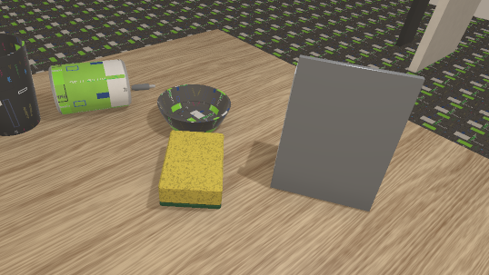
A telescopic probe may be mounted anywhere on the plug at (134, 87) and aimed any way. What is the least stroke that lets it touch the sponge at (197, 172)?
174 millimetres

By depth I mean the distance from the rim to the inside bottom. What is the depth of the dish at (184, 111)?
32 millimetres

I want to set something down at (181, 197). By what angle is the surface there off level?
90 deg

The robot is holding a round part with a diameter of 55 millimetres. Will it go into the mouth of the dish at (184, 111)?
yes

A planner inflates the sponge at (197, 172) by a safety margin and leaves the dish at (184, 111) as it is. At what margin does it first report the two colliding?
18 millimetres

